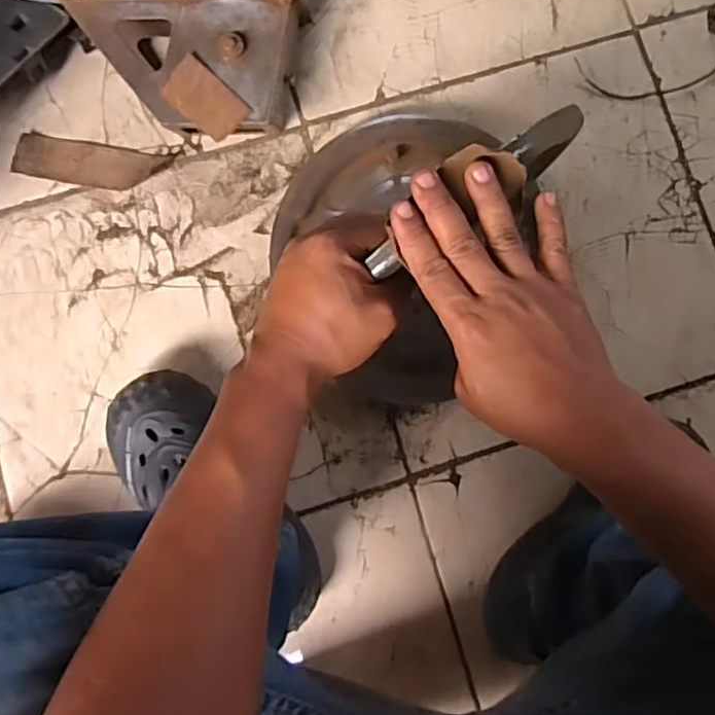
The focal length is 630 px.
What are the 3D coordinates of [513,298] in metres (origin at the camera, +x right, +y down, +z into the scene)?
(0.087, -0.033, 0.338)

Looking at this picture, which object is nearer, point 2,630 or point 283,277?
point 2,630

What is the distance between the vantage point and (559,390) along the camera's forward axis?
32.2 centimetres

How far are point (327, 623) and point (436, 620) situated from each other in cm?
11.0

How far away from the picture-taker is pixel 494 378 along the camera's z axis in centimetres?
33.5

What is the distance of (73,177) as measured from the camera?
2.320 ft

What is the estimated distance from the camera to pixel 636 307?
0.665 metres

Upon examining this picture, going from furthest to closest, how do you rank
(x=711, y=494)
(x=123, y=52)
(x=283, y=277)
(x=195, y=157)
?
(x=195, y=157)
(x=123, y=52)
(x=283, y=277)
(x=711, y=494)

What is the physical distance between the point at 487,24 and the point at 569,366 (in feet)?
1.705

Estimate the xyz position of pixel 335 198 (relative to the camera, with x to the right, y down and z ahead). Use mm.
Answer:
(-21, -173, 662)

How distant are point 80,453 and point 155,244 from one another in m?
0.230

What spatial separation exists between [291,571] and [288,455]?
0.893 ft

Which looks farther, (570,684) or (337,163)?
(337,163)

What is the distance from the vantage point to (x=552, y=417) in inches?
12.72

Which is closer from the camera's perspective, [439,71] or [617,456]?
[617,456]

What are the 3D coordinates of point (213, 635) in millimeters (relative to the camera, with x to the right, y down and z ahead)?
(-60, 118, 303)

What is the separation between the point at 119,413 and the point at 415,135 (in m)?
0.406

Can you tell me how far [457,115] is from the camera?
0.679 meters

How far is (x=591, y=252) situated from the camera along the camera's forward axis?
0.673 m

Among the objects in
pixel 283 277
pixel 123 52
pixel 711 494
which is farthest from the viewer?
pixel 123 52

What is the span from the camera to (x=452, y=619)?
0.677m

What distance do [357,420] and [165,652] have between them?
0.413 metres

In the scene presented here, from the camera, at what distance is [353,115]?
0.687 m
